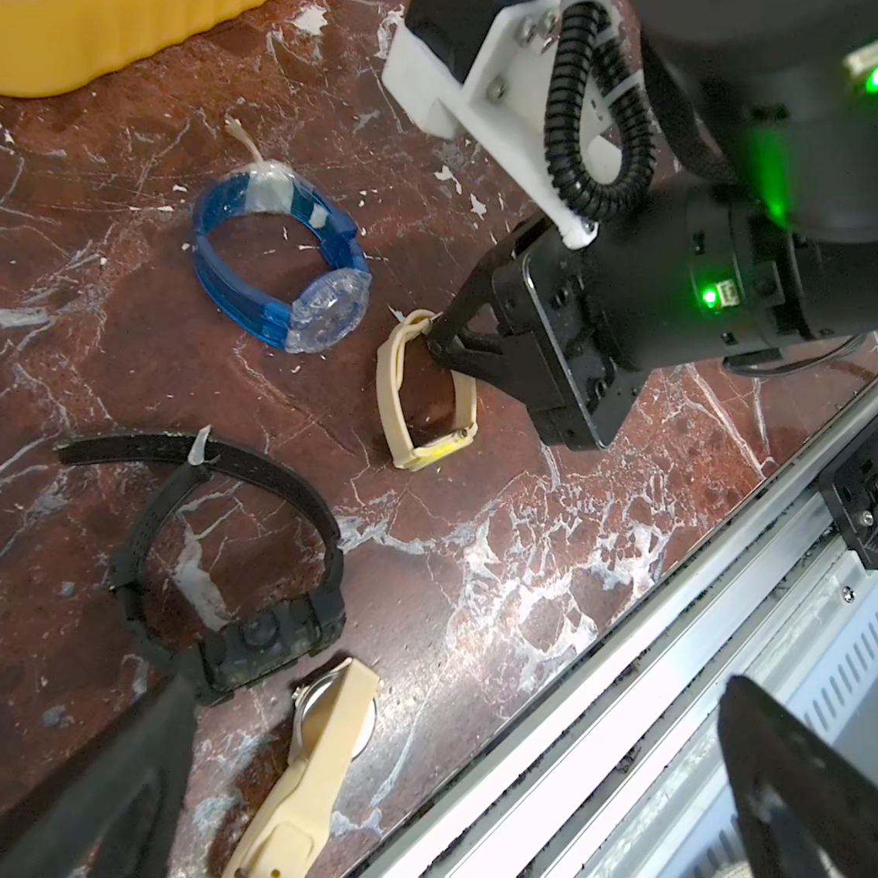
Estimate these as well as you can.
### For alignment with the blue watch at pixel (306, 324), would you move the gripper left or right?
left

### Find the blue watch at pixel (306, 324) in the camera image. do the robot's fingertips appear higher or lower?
lower

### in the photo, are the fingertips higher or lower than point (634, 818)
higher

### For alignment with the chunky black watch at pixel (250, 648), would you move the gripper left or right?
left

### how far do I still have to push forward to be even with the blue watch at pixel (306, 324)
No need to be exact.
approximately 5 in

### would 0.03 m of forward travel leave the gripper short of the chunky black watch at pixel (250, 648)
yes

